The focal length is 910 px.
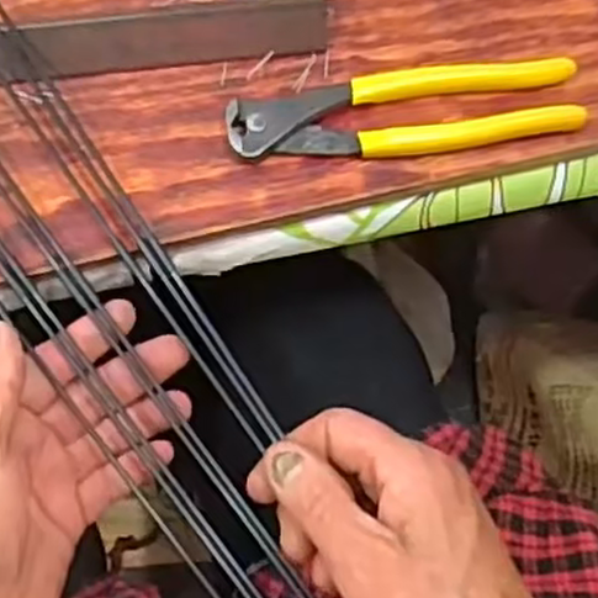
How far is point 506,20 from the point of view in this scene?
461mm

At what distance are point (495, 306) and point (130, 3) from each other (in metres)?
0.851

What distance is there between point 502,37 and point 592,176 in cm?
8.3

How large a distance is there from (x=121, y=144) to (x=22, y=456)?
15.0 centimetres

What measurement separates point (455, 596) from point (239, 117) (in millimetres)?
225

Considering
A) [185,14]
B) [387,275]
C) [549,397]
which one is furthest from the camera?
[387,275]

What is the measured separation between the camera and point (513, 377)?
106.3 centimetres

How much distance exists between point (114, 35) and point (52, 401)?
0.180m

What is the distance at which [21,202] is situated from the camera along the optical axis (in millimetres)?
408

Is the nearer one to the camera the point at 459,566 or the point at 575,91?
the point at 459,566

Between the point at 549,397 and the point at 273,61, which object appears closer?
the point at 273,61

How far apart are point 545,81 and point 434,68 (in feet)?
0.177

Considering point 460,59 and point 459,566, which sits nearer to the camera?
point 459,566

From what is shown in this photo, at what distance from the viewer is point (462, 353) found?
1.194 meters

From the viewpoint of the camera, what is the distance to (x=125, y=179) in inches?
16.58

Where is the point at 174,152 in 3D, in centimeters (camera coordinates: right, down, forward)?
(-5.9, -7.0, 42.7)

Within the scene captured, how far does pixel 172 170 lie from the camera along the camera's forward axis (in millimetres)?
425

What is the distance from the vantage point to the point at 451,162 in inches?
17.06

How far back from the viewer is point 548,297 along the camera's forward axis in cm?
118.2

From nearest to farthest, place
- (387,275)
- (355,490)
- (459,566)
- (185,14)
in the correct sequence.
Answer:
1. (459,566)
2. (355,490)
3. (185,14)
4. (387,275)

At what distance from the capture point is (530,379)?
1.025m

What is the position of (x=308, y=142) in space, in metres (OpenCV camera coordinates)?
(0.005, -0.074, 0.429)

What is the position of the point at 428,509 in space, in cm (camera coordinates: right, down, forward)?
(4.7, 7.7, 34.4)
